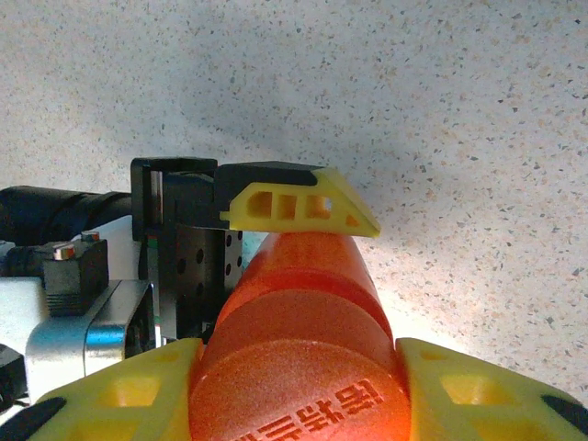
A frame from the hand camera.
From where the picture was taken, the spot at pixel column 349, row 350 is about 0.07 m away.
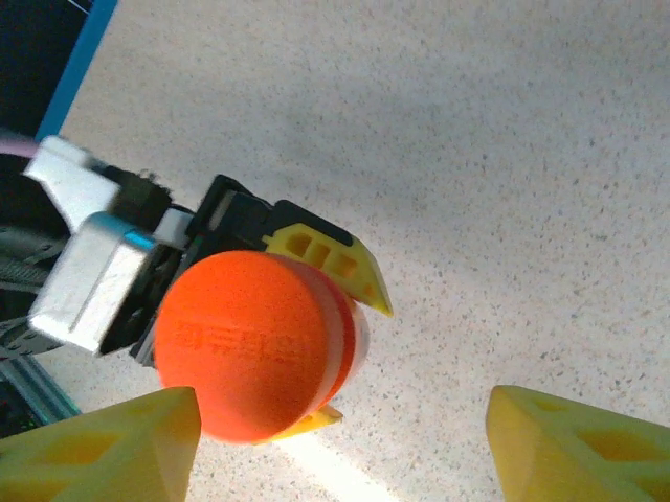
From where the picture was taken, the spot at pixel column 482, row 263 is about 0.33 m away.
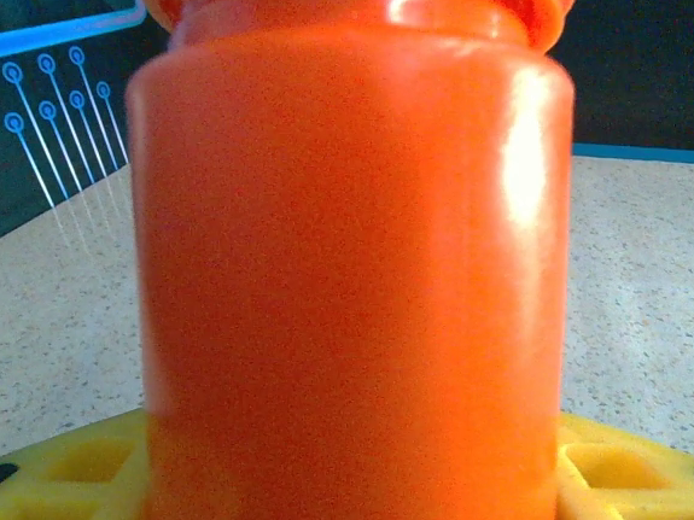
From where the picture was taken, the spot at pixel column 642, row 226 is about 0.38 m away.
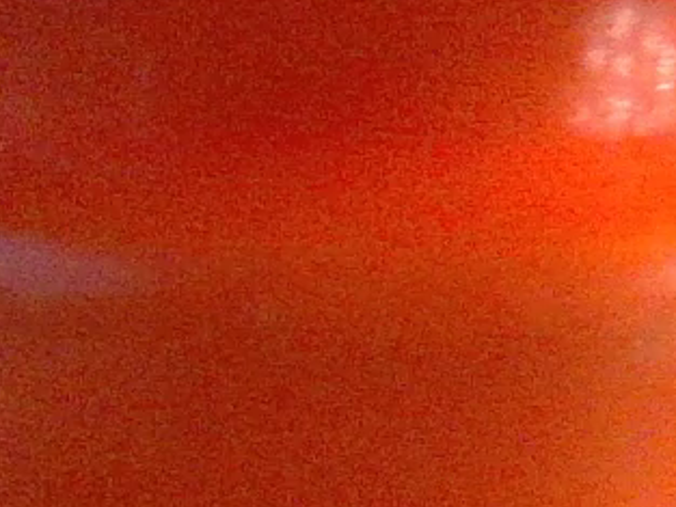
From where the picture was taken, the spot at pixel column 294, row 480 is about 0.05 m away.
